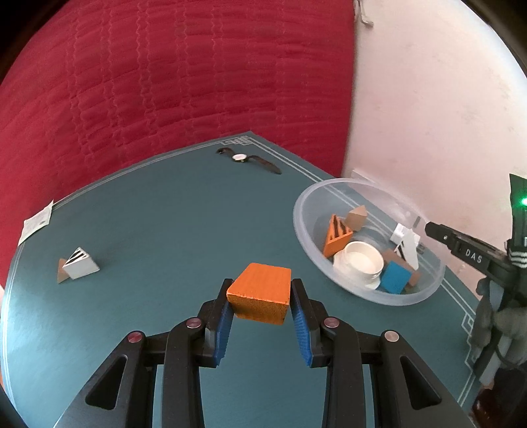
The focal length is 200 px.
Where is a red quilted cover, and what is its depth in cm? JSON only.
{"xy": [279, 63], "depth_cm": 46.6}
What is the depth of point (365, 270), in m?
0.20
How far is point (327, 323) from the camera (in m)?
0.08
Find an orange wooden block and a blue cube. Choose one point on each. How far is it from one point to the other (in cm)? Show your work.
Orange wooden block: pixel (259, 295), depth ≈ 9.1 cm
Blue cube: pixel (396, 277), depth ≈ 18.5 cm
Difference in the image plane ≈ 14.7 cm
Depth difference = 18.5 - 9.1 = 9.4 cm
Distance = √(difference in the image plane² + depth difference²) = √(14.7² + 9.4²) = 17.4 cm
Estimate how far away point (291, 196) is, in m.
0.33
